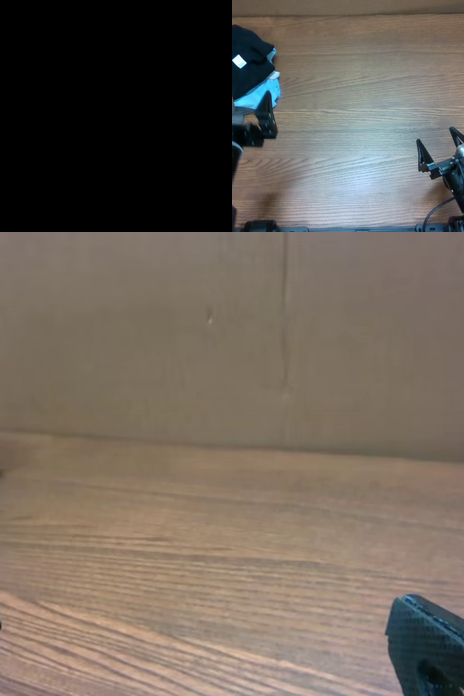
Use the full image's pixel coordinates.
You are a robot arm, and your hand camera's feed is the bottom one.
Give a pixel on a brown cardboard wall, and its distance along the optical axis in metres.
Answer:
(299,336), 0.558 metres

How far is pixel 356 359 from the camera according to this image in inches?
21.92

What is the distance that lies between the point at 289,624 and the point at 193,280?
43.8cm

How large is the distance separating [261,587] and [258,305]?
35.9 centimetres

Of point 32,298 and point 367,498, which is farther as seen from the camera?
point 32,298

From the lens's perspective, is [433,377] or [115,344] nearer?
[433,377]

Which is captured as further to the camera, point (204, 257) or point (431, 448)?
point (431, 448)

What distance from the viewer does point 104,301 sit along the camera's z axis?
0.60 metres

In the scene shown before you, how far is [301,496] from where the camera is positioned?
1.704 feet

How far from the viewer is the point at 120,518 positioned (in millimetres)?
489

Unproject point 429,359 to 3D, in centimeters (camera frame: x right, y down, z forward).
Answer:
(24.2, -13.0, 53.7)

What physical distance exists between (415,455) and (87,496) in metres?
0.45

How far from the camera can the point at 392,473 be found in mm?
567

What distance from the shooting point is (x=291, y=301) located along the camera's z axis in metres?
0.54

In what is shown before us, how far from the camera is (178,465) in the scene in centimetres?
61.6

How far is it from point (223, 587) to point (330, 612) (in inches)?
3.67

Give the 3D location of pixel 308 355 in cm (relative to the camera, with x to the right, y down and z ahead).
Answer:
(10.1, -14.6, 56.9)

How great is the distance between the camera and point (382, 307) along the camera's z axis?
0.52 m
